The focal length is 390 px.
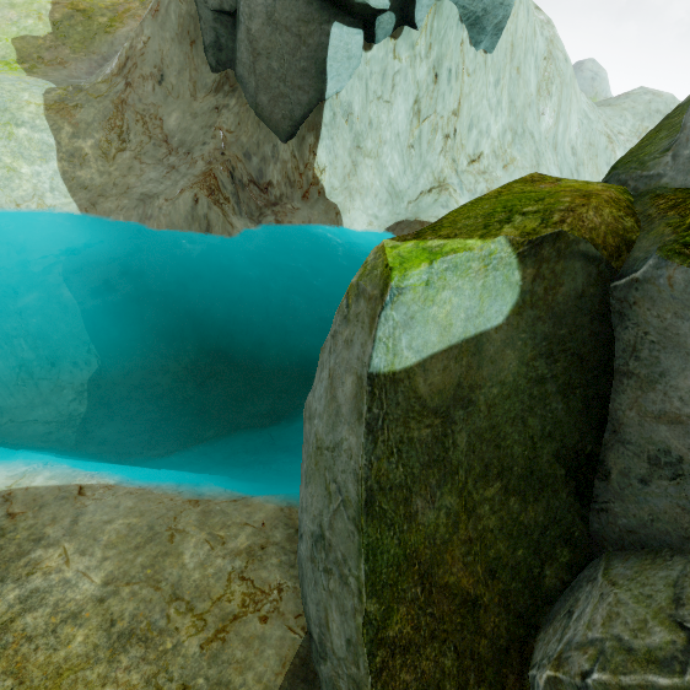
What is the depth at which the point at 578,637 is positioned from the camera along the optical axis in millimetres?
2828

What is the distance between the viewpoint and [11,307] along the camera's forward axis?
47.7ft

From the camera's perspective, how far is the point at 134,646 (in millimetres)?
5112

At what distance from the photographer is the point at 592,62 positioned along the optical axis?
51.5 meters

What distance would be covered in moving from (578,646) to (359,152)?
63.6 ft

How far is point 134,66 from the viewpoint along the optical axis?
58.3 feet

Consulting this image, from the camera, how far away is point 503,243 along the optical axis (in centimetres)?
381

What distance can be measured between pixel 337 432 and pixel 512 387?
2.12 metres

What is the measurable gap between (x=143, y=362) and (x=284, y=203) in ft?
30.1

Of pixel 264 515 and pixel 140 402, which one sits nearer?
pixel 264 515

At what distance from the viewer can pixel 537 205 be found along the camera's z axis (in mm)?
4077

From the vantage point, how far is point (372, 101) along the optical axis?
18210 mm

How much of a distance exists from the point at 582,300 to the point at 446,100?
1883 cm

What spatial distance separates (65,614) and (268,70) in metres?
17.8

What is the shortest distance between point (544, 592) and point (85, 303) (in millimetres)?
17235

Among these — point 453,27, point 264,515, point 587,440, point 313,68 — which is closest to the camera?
point 587,440

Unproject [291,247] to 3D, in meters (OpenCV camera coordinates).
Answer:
(-2.33, -4.32, 17.71)

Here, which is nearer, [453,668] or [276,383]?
[453,668]

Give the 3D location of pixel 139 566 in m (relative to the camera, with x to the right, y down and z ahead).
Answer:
(-3.04, 3.29, 5.88)

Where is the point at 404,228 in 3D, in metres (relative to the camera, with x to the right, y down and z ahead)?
(2.86, -5.49, 18.71)

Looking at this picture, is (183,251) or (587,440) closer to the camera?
(587,440)

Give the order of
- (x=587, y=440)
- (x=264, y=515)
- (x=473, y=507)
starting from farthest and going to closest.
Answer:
(x=264, y=515)
(x=473, y=507)
(x=587, y=440)

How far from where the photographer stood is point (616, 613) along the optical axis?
9.05 ft
